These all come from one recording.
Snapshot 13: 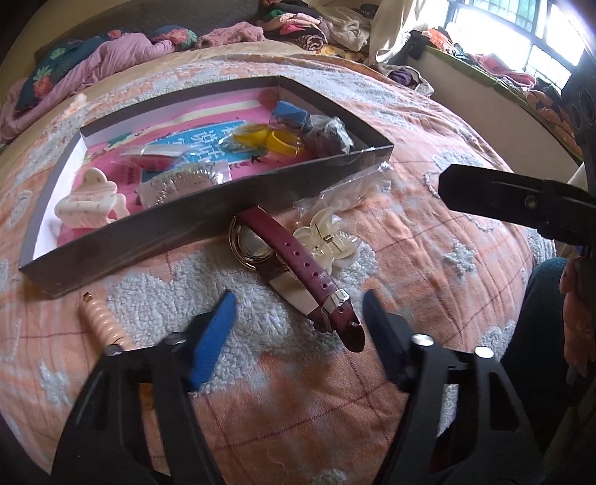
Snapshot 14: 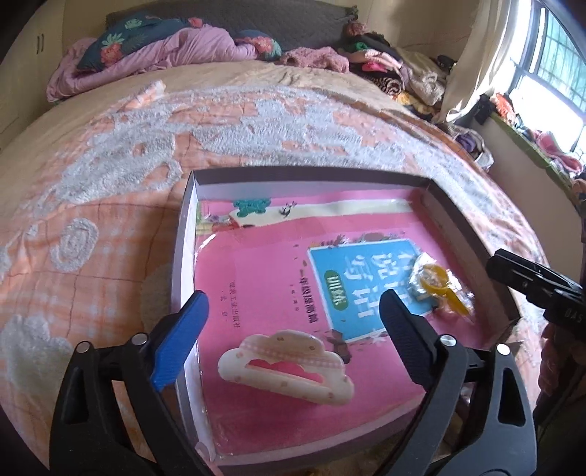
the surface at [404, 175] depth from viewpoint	25.4 centimetres
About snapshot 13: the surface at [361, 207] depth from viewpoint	17.6 centimetres
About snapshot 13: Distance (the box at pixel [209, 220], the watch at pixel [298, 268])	6.3 centimetres
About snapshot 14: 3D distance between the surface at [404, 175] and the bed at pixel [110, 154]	42.7 centimetres
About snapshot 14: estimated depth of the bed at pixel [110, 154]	24.8 centimetres
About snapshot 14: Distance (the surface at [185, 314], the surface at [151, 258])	10.4 centimetres
